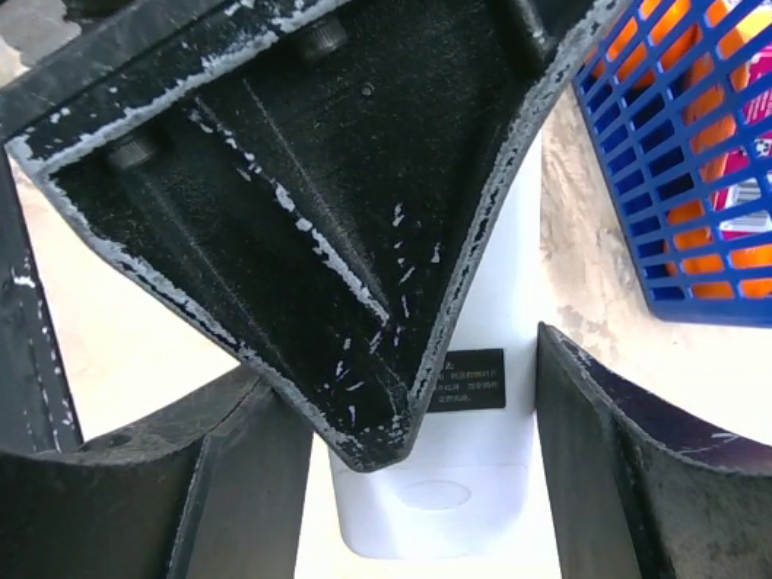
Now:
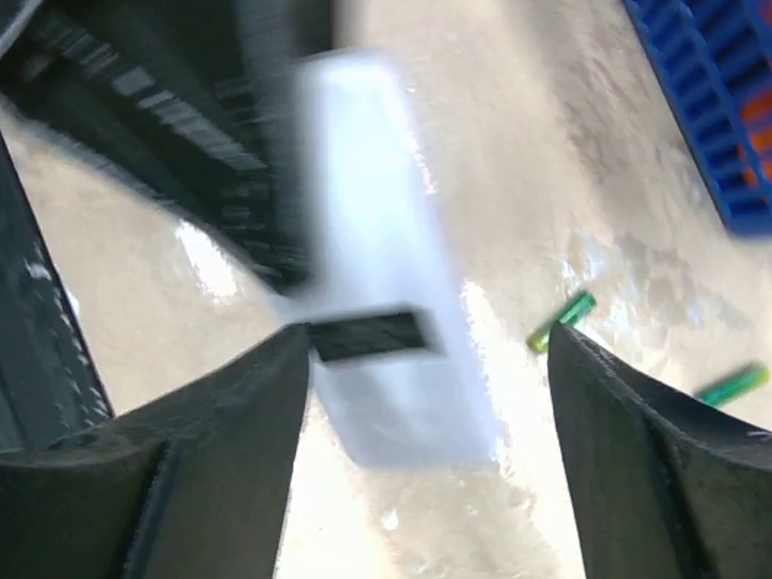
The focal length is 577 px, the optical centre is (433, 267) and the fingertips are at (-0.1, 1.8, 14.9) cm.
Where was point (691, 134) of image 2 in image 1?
[626, 225]
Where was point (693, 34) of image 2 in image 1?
[636, 145]
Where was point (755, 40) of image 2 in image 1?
[682, 160]
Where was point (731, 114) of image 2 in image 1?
[661, 215]
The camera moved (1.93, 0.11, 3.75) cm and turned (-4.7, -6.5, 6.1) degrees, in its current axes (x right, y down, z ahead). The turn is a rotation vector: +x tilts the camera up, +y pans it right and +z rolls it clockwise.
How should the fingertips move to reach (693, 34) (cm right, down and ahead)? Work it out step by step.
Same point in image 1: (636, 145)
Lens distortion: small, but the point shifts too little to triangulate reliably
Estimated depth ≈ 28.1 cm
Right of the camera ≈ 12.9 cm
Down from the camera ≈ -11.5 cm
From the fingertips = (right, down, depth) − fingertips = (12.9, -11.5, 28.1) − (-0.1, 1.8, 14.9) = (13.0, -13.3, 13.2) cm
Would the fingertips close on that exact spot? no
